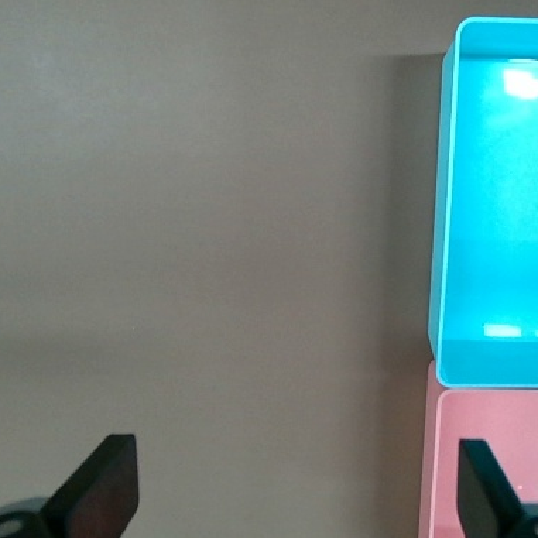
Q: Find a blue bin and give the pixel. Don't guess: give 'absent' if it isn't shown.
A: (445, 192)
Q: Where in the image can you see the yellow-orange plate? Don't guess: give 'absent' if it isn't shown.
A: absent
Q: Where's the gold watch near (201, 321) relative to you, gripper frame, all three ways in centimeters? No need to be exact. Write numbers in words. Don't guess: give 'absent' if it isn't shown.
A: absent
